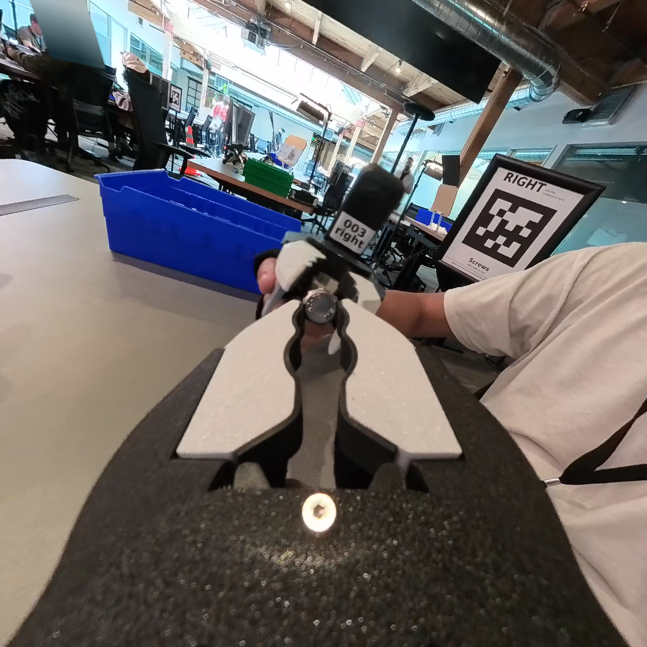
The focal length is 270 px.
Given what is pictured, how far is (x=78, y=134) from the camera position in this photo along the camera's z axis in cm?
272.1

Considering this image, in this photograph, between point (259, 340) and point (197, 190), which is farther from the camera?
point (197, 190)

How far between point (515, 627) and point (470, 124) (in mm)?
6396

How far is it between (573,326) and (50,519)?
52.6 centimetres

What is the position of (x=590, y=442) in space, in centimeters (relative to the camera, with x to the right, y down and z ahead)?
(30.6, 13.7, 31.0)

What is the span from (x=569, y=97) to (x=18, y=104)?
585.1 cm

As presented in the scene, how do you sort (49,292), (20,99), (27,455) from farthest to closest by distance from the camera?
(20,99), (49,292), (27,455)

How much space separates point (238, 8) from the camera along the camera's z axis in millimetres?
4802

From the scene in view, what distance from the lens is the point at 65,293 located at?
30.0 centimetres

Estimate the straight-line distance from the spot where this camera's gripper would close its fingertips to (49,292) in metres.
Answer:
0.329

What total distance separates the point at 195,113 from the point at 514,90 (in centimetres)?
506.3

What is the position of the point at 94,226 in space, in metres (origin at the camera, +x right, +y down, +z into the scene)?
(-0.382, -0.162, 0.453)

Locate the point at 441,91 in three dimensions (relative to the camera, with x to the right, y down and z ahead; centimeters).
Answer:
(209.1, -409.1, 479.3)

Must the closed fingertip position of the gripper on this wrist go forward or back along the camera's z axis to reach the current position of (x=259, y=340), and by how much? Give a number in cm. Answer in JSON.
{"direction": "back", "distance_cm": 4.5}

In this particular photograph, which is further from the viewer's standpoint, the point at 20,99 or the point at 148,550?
the point at 20,99

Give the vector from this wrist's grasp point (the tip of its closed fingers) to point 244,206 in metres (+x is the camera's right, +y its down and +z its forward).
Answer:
(-0.165, -0.236, 0.424)

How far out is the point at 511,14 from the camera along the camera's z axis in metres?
2.673

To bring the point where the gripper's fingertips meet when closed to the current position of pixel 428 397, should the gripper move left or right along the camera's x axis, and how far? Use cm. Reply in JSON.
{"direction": "right", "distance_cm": 3.1}

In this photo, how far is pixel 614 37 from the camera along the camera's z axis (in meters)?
2.825

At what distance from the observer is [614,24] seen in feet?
8.977

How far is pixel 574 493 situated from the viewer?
0.987ft

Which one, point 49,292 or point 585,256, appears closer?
point 49,292

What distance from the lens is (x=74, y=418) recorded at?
0.198 m

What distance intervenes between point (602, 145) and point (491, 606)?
492.3 centimetres

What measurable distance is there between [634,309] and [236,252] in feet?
1.673

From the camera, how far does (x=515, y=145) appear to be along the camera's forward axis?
13.517 ft

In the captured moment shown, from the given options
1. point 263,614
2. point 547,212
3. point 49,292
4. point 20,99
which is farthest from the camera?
point 20,99
